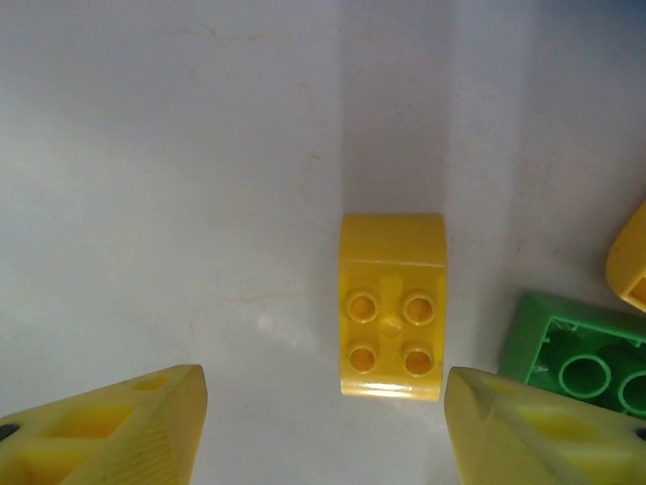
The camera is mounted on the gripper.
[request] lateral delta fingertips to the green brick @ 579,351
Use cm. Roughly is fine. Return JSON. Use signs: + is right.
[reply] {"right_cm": 7}
